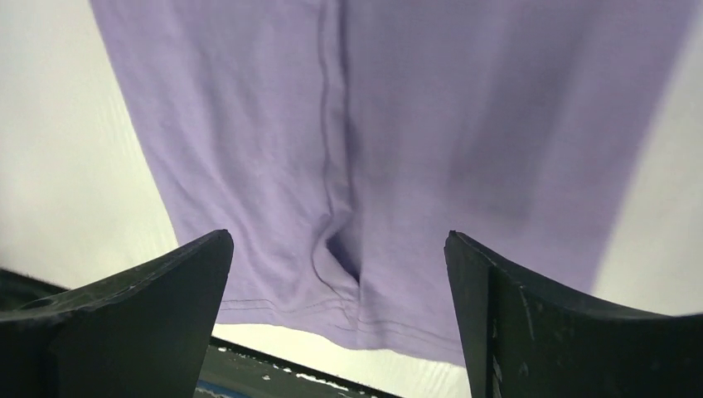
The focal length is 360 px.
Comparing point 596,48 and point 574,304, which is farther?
point 596,48

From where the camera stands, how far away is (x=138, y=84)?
0.187m

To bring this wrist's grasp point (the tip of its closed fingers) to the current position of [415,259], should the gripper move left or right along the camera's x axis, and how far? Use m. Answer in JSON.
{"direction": "right", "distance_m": 0.042}

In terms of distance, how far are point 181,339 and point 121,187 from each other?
0.167 metres

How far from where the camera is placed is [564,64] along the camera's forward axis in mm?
129

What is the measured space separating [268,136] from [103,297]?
116 millimetres

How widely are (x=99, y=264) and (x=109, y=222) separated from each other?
0.185 feet

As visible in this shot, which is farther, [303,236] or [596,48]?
[303,236]

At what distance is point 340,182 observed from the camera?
18.1 cm

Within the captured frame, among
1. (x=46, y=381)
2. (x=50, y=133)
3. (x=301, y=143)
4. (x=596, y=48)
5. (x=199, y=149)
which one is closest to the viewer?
(x=46, y=381)

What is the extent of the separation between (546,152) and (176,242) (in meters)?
0.227

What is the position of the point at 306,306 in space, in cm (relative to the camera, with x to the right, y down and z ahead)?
(-2.8, 7.2, 23.5)

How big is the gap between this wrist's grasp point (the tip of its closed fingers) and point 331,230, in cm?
4.9

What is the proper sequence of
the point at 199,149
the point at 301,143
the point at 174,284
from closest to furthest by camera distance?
the point at 174,284 < the point at 301,143 < the point at 199,149

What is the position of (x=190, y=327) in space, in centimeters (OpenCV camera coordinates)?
(-5.0, 4.1, 11.2)

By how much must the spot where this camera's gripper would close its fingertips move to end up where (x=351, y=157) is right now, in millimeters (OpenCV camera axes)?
(8, -37, 23)

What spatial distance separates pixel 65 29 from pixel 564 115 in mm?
243

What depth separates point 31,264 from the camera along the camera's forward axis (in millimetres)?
318

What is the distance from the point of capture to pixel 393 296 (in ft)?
0.684

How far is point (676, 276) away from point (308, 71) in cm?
18.5

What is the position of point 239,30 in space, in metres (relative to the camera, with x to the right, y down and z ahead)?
(-0.048, -0.074, 0.157)

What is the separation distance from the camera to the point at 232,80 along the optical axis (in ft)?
0.559

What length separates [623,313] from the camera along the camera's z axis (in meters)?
0.063

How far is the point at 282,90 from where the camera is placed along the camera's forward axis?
16.6 centimetres

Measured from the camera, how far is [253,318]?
10.23 inches

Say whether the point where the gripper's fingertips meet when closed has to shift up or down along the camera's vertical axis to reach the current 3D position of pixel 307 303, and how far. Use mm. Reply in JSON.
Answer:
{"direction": "down", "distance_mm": 52}

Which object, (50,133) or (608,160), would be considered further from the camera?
(50,133)
